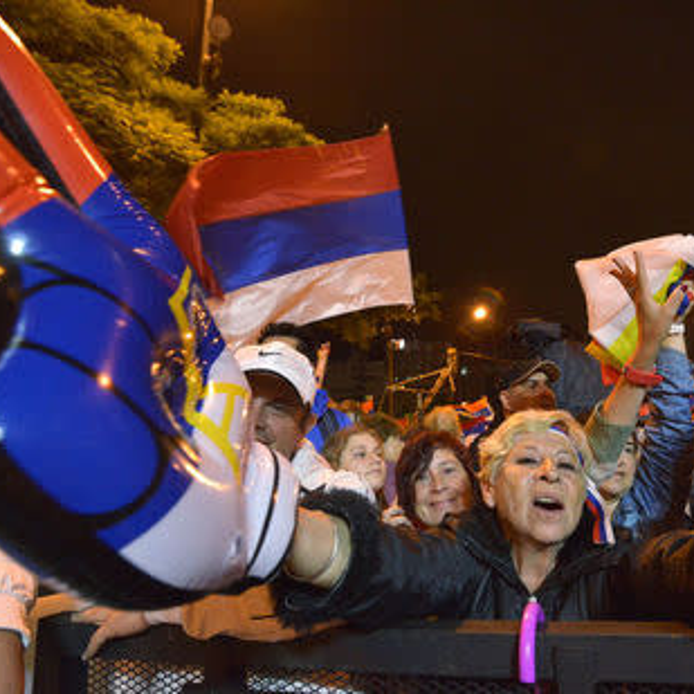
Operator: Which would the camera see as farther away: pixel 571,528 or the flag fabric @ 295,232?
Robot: the flag fabric @ 295,232
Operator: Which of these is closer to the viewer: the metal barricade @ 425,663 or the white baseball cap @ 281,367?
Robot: the metal barricade
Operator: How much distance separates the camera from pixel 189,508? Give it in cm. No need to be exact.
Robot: roughly 91 cm
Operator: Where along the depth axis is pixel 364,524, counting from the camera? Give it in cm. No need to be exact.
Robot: roughly 120 cm
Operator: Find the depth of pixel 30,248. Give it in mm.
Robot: roughly 899 mm
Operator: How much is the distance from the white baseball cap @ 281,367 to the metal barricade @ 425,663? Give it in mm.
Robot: roughly 991 mm
